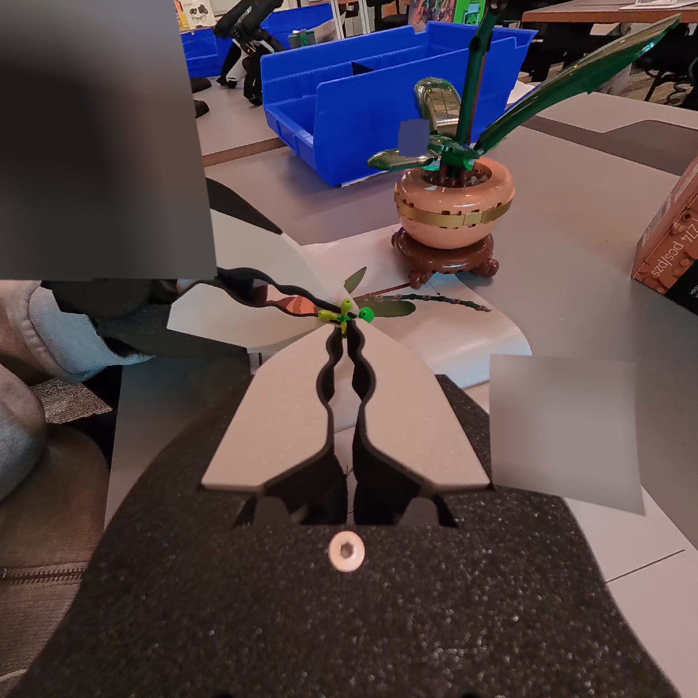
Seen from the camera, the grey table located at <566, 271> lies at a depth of 23.8 centimeters.
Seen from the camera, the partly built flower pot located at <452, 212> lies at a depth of 18.8 centimeters.
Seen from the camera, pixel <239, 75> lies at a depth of 81.5 centimeters.
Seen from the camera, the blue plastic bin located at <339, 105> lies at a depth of 30.2 centimeters.
